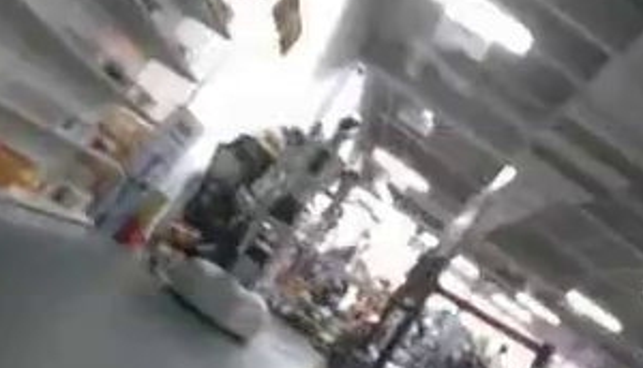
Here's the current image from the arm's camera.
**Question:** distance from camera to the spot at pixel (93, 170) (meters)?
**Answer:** 4.11 metres

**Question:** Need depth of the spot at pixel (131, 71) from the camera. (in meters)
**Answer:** 3.96 metres

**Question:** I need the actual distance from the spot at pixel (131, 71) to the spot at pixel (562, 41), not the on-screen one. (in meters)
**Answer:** 3.85 metres

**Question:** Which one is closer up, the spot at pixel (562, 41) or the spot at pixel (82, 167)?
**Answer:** the spot at pixel (82, 167)

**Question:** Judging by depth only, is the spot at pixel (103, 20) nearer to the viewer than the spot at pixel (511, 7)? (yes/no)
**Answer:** yes

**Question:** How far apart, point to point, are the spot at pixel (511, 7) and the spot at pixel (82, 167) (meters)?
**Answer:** 3.97 metres

